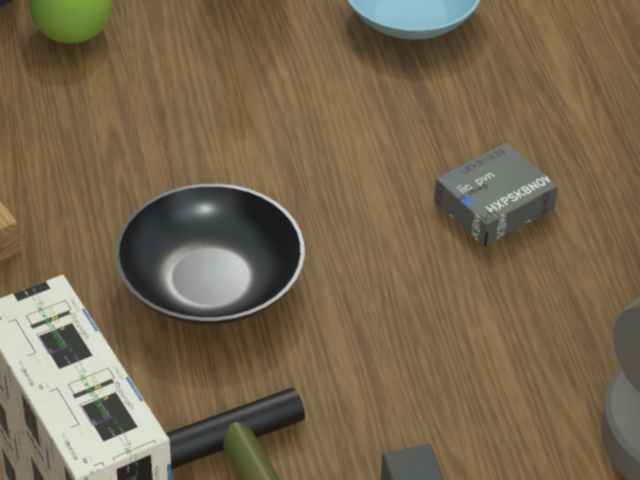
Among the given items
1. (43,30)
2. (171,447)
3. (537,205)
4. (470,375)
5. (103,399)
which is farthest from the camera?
(43,30)

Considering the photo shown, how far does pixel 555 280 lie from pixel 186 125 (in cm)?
35.9

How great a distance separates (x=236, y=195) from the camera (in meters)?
1.519

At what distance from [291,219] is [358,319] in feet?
0.329

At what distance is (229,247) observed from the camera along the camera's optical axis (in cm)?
151.3

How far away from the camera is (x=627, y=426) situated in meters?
1.352

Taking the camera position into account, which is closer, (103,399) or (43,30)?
(103,399)

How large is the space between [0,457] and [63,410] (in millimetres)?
193

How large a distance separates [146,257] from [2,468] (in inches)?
9.60

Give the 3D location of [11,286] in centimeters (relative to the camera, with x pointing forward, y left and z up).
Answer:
(148.3, 24.9, -3.8)

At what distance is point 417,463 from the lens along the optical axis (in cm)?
132.2

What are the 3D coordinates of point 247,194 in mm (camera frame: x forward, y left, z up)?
(1515, 60, 38)

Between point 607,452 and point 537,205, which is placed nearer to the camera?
point 607,452

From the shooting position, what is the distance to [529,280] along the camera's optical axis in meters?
1.500

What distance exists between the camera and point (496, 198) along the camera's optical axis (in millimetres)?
1527

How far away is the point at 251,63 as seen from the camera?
1.681 meters

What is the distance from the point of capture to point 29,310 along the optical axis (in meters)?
1.197

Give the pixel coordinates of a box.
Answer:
(495,194)
